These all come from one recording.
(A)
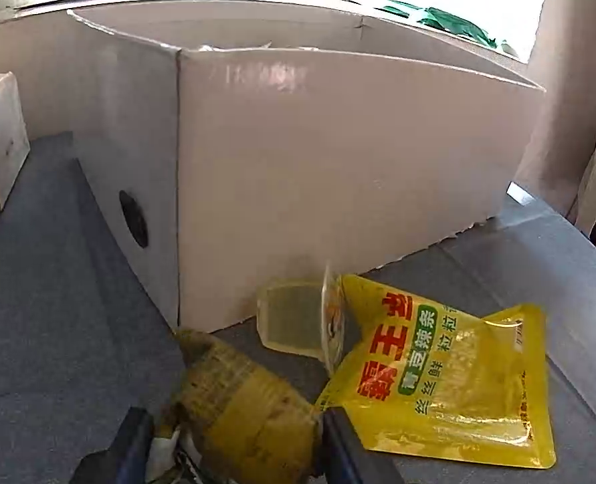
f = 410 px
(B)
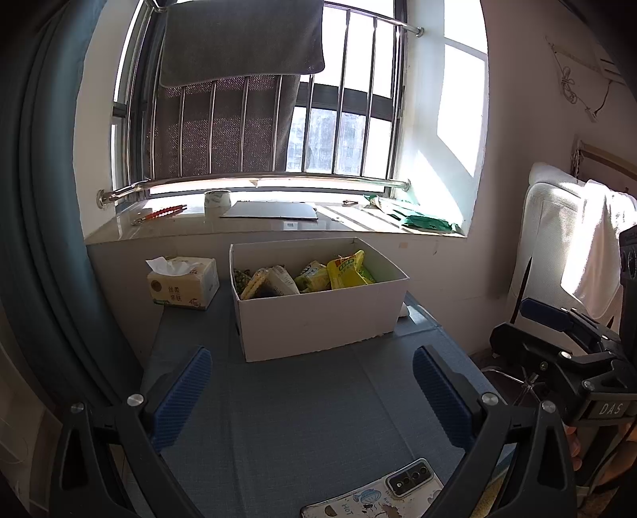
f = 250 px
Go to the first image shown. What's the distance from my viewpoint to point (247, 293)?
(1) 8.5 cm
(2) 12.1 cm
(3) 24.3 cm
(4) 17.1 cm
4
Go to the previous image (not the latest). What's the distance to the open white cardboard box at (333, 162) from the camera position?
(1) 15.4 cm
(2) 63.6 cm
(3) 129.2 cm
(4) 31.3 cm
1
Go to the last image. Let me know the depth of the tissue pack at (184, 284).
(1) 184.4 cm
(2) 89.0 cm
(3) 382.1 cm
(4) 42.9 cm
4
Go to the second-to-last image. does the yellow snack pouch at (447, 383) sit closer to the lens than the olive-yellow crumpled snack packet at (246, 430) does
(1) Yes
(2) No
2
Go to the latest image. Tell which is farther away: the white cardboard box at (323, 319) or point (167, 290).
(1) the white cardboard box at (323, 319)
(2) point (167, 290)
2
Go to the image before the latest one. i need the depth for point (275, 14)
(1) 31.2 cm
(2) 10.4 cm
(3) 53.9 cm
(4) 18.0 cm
1
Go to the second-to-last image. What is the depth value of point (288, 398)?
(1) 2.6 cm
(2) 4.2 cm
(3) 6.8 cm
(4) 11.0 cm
4
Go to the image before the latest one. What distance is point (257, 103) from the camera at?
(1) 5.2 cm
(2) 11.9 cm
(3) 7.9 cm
2
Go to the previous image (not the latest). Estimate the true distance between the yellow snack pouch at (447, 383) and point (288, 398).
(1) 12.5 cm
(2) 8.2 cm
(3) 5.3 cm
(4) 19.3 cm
2
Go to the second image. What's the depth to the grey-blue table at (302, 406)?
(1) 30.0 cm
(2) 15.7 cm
1
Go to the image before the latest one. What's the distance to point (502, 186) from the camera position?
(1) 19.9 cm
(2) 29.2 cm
2
